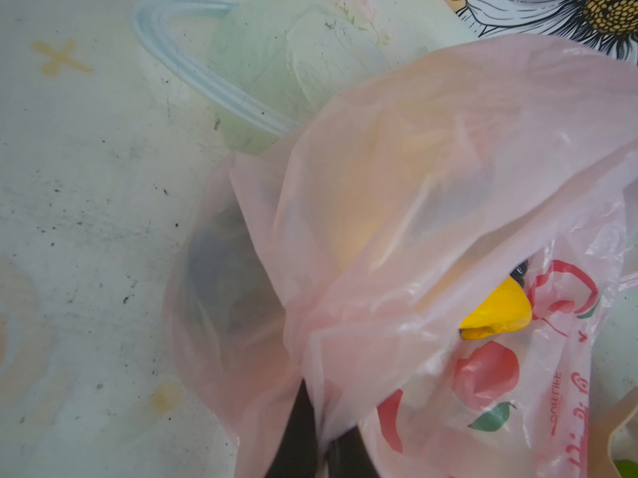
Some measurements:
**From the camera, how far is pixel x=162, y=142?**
6.1 in

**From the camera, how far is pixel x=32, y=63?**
5.3 in

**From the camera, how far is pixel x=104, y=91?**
5.8 in

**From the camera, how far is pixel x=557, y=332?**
8.1 in

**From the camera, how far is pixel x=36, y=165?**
5.1 in

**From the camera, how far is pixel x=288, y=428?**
2.6 in

